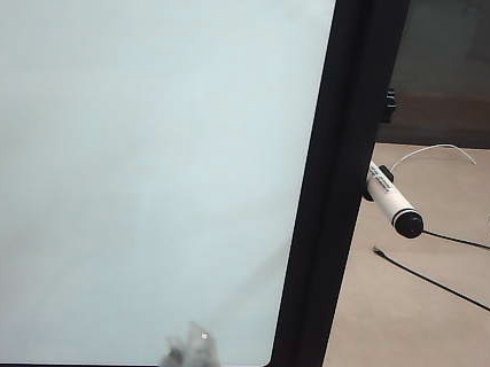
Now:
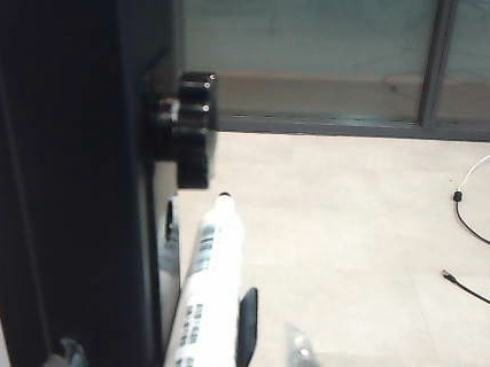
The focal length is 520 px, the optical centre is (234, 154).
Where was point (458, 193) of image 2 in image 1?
hidden
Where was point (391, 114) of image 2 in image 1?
hidden
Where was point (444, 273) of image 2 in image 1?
[375, 249]
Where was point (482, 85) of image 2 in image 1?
[402, 95]
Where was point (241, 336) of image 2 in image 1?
[382, 173]
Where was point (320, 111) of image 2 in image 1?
hidden
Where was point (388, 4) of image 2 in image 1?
hidden
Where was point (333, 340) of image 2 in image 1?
hidden
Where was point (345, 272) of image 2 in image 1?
hidden
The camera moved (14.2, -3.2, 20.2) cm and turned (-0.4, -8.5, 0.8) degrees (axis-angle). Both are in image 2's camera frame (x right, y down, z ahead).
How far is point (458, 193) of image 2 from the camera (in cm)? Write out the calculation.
Match in image 1: hidden, so can't triangulate
Depth by eye ≈ 180.3 cm
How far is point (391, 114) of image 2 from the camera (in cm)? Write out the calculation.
Match in image 1: hidden, so can't triangulate
Depth by eye ≈ 219.9 cm
